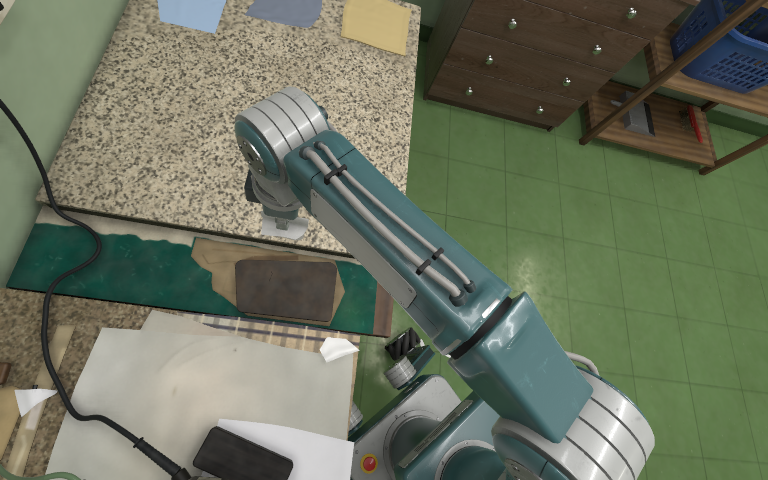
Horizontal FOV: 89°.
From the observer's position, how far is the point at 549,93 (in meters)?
1.960

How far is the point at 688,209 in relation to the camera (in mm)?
2323

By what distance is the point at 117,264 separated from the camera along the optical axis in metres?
0.822

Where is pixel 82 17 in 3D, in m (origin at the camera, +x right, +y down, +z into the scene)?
(-0.658, -0.485, 0.851)

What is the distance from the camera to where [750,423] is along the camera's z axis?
6.305ft

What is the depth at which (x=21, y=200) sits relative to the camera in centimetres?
76.9

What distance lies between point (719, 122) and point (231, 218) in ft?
10.636

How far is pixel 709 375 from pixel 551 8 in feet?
6.284

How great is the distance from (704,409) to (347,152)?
94.19 inches

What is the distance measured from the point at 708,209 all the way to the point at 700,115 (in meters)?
0.627

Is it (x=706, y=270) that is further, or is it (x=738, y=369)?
(x=706, y=270)

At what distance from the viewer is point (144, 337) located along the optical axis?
73.7cm

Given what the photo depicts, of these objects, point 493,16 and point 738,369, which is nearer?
point 493,16

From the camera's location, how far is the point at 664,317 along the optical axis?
79.28 inches

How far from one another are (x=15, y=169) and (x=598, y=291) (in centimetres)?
220.1

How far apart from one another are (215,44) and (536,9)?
1.244 meters

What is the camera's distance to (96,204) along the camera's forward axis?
0.824 m

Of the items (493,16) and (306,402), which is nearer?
(306,402)

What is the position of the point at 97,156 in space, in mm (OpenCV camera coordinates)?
(-630, -184, 858)

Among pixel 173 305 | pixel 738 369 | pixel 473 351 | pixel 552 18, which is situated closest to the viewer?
pixel 473 351

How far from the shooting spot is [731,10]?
1938 mm

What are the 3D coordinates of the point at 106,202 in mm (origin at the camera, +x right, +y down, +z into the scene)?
(-591, -80, 830)

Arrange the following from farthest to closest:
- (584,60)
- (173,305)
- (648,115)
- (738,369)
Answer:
(648,115)
(738,369)
(584,60)
(173,305)
